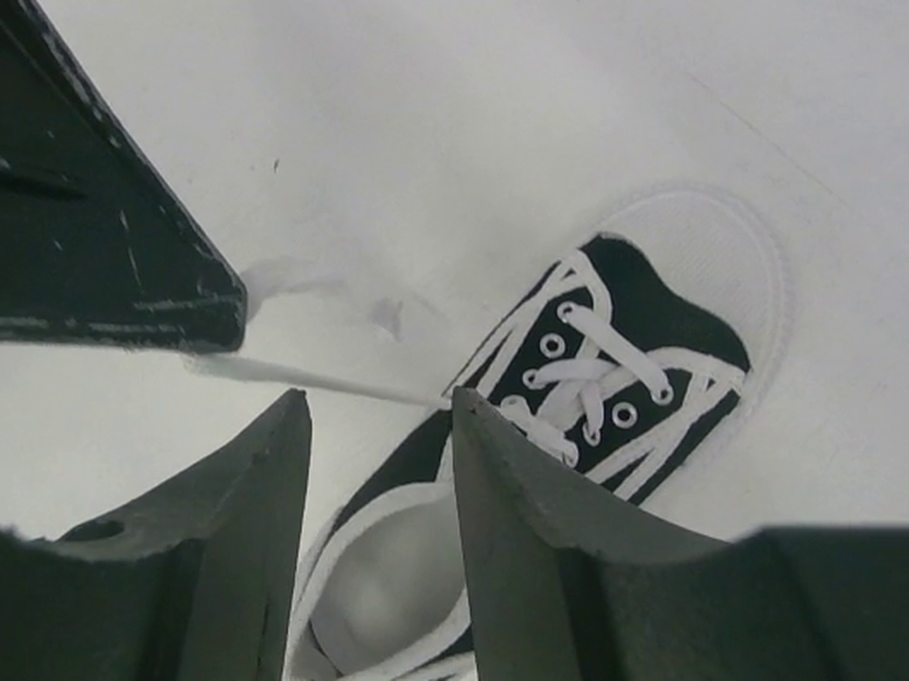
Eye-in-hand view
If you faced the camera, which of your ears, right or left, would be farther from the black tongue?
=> right
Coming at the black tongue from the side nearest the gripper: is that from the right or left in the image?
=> left
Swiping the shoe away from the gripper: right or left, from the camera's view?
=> right
